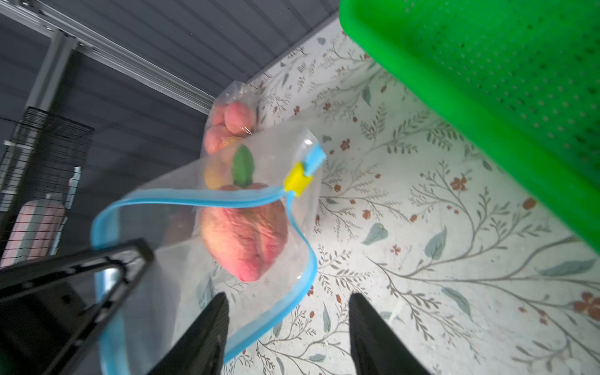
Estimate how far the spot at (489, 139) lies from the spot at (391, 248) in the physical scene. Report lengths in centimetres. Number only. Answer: 14.5
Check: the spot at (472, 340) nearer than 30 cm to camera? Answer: yep
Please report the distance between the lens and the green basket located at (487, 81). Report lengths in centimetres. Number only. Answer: 20.2
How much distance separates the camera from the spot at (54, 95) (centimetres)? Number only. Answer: 47.7
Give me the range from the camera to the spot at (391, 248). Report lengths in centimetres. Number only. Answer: 23.4
